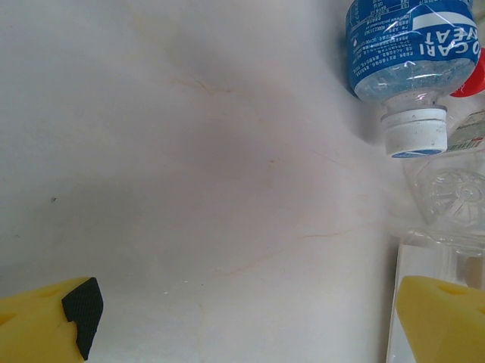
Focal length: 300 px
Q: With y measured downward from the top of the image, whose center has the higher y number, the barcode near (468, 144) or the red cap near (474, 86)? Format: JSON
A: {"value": "the barcode"}
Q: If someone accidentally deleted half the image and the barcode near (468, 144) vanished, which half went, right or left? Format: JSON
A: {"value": "right"}
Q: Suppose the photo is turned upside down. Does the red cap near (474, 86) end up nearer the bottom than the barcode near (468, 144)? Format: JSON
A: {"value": "yes"}
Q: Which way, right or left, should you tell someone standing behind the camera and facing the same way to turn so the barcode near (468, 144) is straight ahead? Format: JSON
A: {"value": "right"}
